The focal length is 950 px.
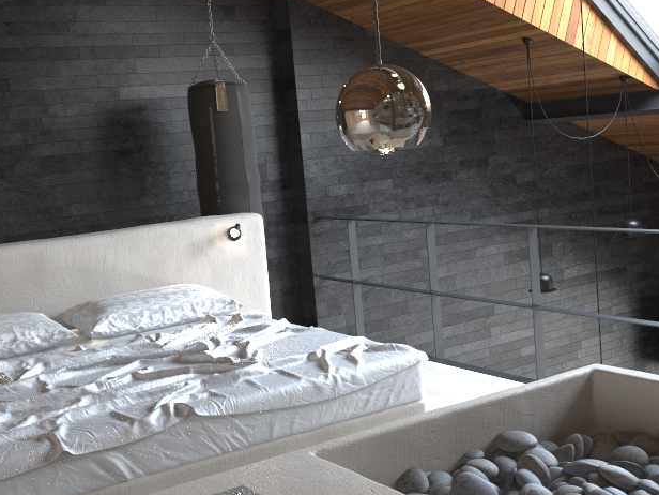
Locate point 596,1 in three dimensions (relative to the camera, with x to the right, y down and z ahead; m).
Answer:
(1.96, -1.81, 7.00)

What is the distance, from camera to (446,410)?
3166 mm

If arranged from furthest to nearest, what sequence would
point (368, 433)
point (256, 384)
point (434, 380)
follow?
point (434, 380) → point (256, 384) → point (368, 433)

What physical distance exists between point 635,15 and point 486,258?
2403 mm

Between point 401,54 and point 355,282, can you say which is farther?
point 401,54

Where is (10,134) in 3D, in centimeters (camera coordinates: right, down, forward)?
(-211, -75, 626)

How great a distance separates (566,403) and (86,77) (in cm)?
436

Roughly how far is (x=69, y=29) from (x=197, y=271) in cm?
218

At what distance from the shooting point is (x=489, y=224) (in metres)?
5.77

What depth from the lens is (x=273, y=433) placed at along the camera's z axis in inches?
136

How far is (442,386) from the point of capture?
5617 mm

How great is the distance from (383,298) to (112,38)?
2.97m

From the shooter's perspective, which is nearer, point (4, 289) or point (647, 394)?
point (647, 394)

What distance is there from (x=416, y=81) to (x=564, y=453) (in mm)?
2173

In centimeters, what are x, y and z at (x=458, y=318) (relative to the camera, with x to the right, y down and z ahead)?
(112, 62, 827)

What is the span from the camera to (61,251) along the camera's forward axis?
4988 millimetres

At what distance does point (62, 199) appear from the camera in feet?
21.3

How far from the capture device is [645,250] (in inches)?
377

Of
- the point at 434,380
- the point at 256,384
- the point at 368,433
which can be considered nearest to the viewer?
the point at 368,433

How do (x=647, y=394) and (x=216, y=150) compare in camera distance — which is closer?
(x=647, y=394)

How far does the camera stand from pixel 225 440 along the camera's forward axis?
11.0 ft

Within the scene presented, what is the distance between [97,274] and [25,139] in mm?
1687

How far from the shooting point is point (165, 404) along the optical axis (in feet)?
10.7
